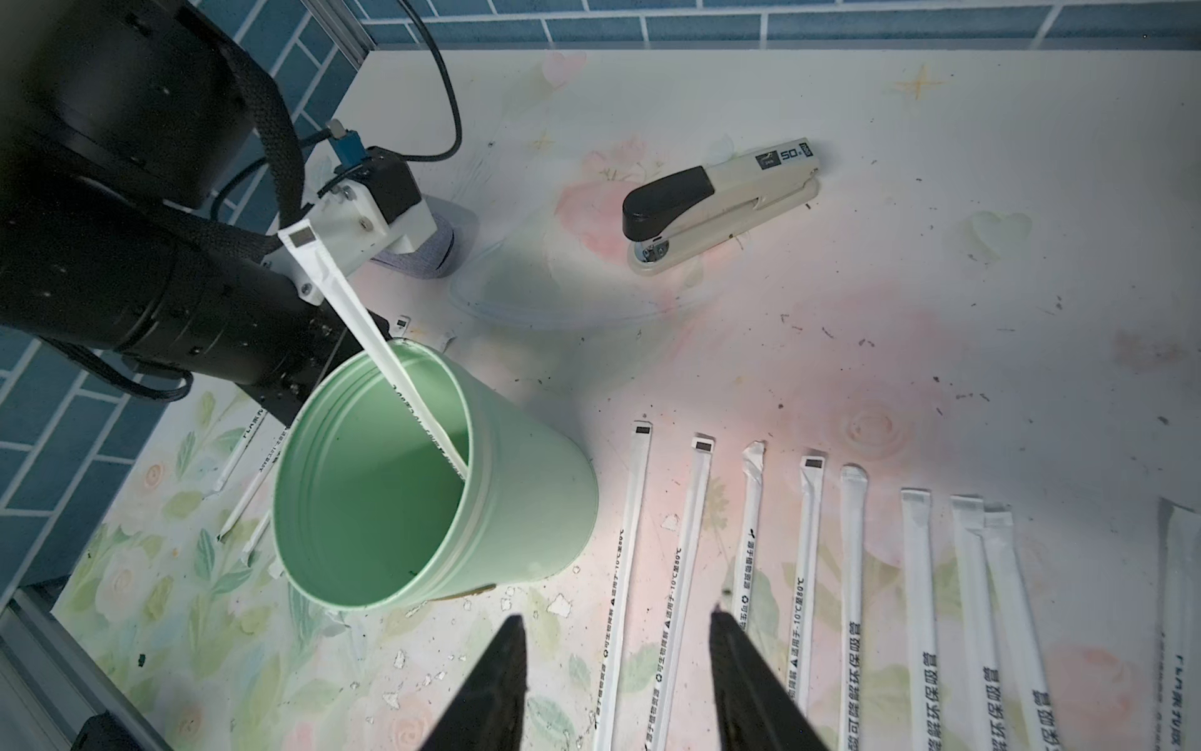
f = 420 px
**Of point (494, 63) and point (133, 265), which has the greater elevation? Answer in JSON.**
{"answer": "point (133, 265)"}

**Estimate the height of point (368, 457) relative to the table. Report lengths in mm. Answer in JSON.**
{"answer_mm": 115}

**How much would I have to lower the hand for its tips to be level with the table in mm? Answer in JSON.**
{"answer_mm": 200}

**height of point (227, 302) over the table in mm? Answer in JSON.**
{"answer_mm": 173}

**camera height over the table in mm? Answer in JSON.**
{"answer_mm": 303}

